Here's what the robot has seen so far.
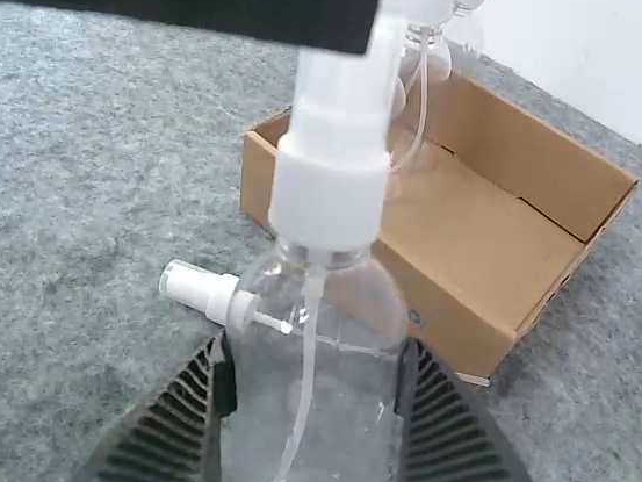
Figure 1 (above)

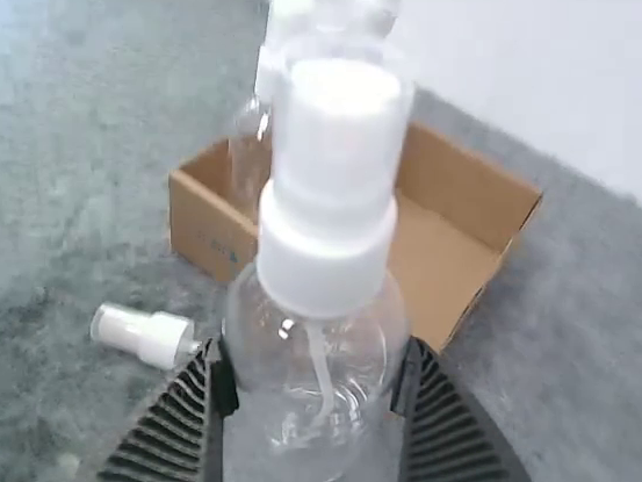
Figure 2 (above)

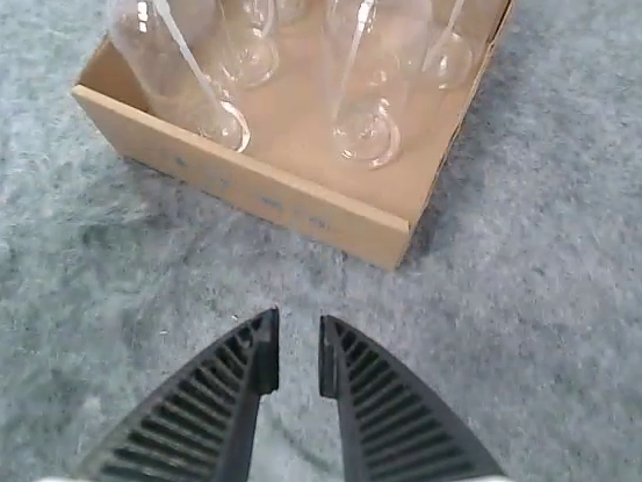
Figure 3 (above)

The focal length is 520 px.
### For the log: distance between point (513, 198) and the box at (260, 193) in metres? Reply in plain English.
The vector from point (513, 198) to the box at (260, 193) has a length of 0.130 m.

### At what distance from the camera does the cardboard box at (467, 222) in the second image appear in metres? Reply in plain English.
Along the camera's viewing axis, the cardboard box at (467, 222) in the second image is 0.348 m out.

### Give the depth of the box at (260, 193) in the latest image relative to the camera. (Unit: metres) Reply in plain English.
Looking through the camera, the box at (260, 193) in the latest image is about 0.230 m away.

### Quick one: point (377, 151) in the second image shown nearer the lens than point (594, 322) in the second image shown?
Yes.

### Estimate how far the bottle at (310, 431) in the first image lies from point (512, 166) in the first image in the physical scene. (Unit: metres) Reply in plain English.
As the crow flies, point (512, 166) in the first image to the bottle at (310, 431) in the first image is 0.255 m.

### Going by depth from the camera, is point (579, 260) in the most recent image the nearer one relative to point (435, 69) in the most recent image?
Yes.

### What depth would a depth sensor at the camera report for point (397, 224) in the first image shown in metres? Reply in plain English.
From where the picture was taken, point (397, 224) in the first image shown is about 0.305 m away.

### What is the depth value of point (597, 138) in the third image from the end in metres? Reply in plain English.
The distance from the camera to point (597, 138) in the third image from the end is 0.414 m.

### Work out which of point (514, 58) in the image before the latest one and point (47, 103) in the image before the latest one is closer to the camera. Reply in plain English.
Comparing point (514, 58) in the image before the latest one and point (47, 103) in the image before the latest one, the smaller distance from the camera belongs to point (47, 103) in the image before the latest one.

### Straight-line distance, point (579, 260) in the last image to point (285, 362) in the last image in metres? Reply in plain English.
Point (579, 260) in the last image and point (285, 362) in the last image sit about 0.151 m from each other.

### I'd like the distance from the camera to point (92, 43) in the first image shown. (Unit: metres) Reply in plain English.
In camera coordinates, point (92, 43) in the first image shown has a depth of 0.369 m.

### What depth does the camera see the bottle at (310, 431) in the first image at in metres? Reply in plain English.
Measured from the camera, the bottle at (310, 431) in the first image is 0.127 m away.

